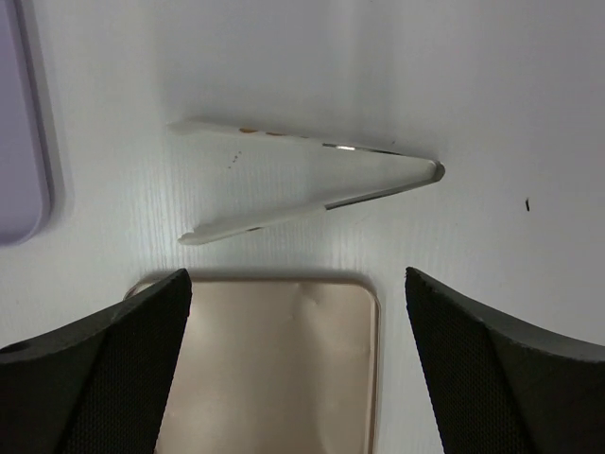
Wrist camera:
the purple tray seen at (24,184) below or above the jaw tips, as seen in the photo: Above
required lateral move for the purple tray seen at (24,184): Left
